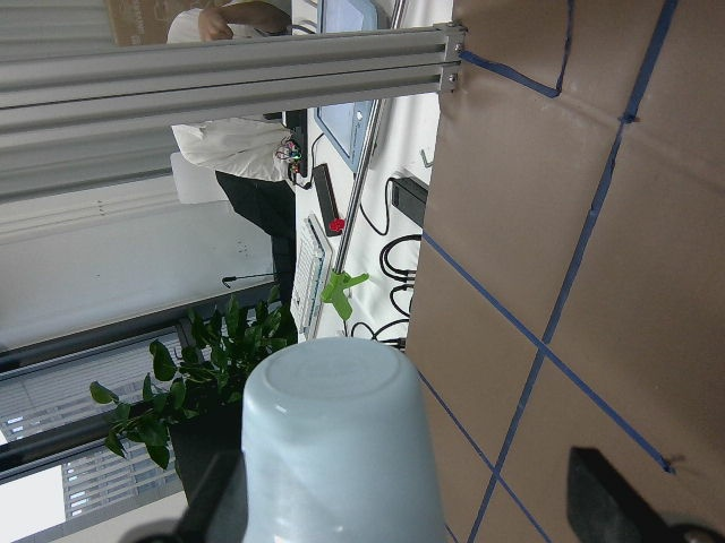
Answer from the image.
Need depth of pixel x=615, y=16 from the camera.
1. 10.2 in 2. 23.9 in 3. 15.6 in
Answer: 3.
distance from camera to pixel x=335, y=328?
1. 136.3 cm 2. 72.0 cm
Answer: 1.
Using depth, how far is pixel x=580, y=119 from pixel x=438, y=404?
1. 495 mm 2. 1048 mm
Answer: 1.
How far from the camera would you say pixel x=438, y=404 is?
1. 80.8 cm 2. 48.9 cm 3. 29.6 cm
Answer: 1.
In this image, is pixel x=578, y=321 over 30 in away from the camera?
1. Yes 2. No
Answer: 2.
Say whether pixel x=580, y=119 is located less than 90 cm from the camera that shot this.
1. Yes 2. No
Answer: 1.
